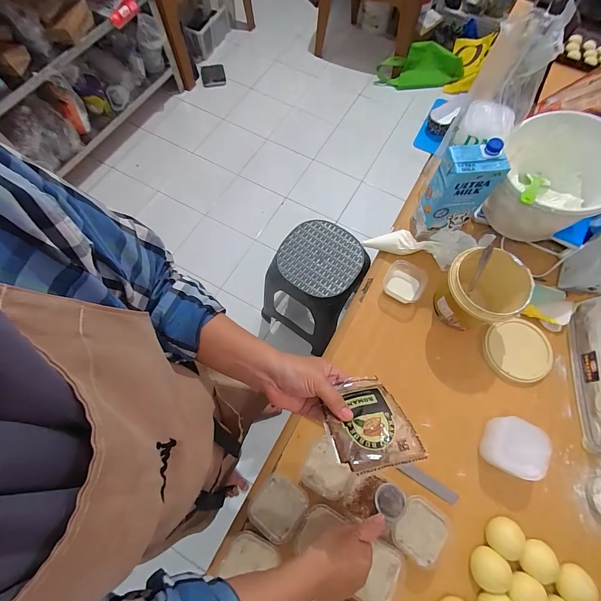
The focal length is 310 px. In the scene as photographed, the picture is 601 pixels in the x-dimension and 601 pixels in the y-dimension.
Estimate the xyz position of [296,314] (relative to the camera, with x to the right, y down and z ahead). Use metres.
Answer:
(-0.015, 0.064, 1.383)

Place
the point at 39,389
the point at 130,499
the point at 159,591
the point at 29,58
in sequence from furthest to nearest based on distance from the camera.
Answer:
the point at 29,58 > the point at 159,591 > the point at 130,499 > the point at 39,389

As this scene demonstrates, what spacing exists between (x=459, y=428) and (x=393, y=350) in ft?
0.571

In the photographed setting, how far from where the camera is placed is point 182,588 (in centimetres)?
30.3

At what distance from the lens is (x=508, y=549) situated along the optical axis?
456 millimetres

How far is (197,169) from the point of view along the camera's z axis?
1729 millimetres

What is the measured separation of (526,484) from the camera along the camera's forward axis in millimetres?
499

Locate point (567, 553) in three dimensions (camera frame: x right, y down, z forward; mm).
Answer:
(418, 395, 462)

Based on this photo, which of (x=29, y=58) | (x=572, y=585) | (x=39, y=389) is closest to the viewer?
(x=39, y=389)

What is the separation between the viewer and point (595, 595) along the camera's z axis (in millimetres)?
427

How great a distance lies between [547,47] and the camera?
1.429 ft

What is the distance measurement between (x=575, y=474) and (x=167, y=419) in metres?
0.656

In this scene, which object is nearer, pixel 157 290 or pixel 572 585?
pixel 157 290

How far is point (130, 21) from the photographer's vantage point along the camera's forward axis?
1.511 m

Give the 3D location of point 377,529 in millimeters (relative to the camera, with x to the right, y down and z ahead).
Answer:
(99, 294, 385)

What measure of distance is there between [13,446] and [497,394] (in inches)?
25.72

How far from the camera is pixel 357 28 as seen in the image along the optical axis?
2136 millimetres

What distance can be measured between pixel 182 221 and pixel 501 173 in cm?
144.7

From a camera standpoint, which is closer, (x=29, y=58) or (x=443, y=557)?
(x=443, y=557)

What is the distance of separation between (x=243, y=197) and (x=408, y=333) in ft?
4.288

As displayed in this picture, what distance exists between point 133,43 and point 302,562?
2.190m

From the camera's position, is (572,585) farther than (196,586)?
Yes

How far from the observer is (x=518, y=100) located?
1.685ft
